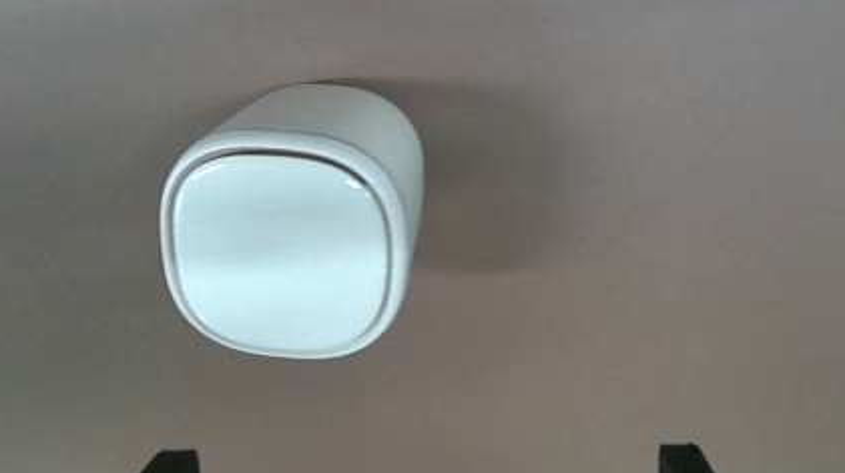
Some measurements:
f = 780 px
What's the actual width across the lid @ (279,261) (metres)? 0.120 metres
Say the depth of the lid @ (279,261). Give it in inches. 16.0 inches
